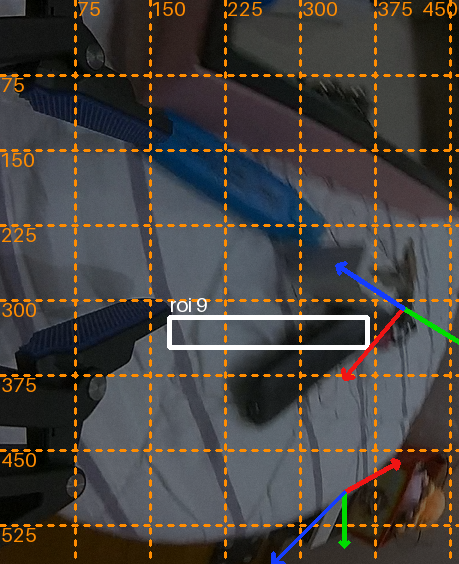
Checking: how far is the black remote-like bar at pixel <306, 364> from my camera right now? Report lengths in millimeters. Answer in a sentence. The black remote-like bar at pixel <306, 364> appears at a camera distance of 182 millimetres.
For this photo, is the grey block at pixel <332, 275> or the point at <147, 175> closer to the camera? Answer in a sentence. Between the grey block at pixel <332, 275> and the point at <147, 175>, the one closer to the camera is the point at <147, 175>.
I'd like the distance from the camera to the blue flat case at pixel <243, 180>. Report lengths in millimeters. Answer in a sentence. In camera coordinates, the blue flat case at pixel <243, 180> has a depth of 146 millimetres.
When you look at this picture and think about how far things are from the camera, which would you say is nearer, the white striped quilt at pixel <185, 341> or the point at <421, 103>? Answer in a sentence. Between the point at <421, 103> and the white striped quilt at pixel <185, 341>, the nearer to the camera turns out to be the white striped quilt at pixel <185, 341>.
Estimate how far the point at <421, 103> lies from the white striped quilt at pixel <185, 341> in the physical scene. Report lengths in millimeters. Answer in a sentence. Measured in 3D, the distance from the white striped quilt at pixel <185, 341> to the point at <421, 103> is 306 millimetres.
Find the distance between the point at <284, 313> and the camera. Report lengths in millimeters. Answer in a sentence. Measured from the camera, the point at <284, 313> is 186 millimetres away.
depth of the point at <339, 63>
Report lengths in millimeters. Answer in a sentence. By my estimate, the point at <339, 63> is 194 millimetres from the camera.
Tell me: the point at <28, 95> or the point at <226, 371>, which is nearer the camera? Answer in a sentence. Comparing the point at <28, 95> with the point at <226, 371>, the nearer to the camera is the point at <28, 95>.
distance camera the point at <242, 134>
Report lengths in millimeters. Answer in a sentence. In camera coordinates, the point at <242, 134> has a depth of 145 millimetres.
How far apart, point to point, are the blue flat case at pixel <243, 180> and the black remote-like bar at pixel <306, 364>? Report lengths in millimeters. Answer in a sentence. The straight-line distance between the blue flat case at pixel <243, 180> and the black remote-like bar at pixel <306, 364> is 101 millimetres.
